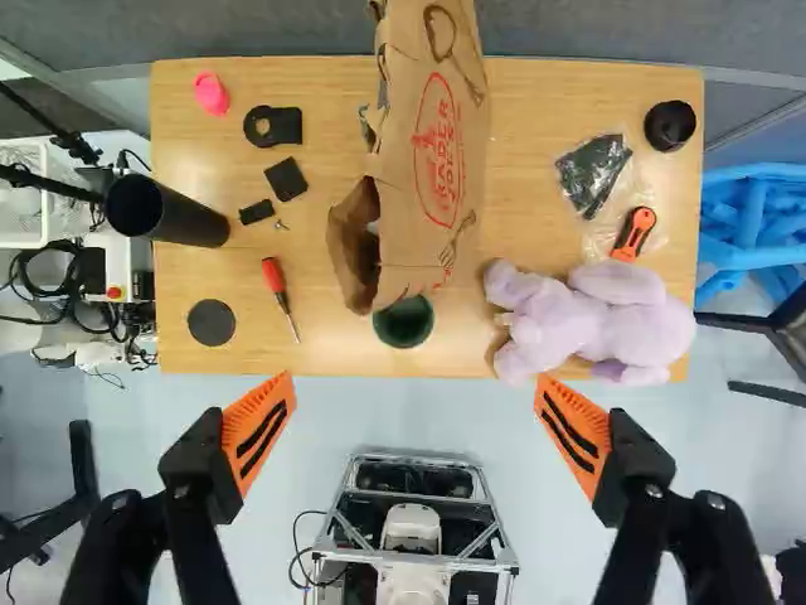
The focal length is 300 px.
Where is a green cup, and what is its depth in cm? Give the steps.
Position in the image: (404, 323)
Edges: (379, 337), (432, 309)
Size in pixels = √((432 − 379)² + (337 − 309)²) = 60 px
True size ≈ 8.6 cm
Distance = focal length × true size / size in pixels = 300 × 8.6 / 60 = 43.0 cm
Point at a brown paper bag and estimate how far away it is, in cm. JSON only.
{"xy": [435, 163], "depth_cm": 38.8}
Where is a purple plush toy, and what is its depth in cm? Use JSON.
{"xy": [592, 320], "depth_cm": 44.8}
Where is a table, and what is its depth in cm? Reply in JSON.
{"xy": [529, 87], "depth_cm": 54.9}
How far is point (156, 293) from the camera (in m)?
0.588
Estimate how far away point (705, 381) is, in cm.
128.6
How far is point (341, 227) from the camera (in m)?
0.299
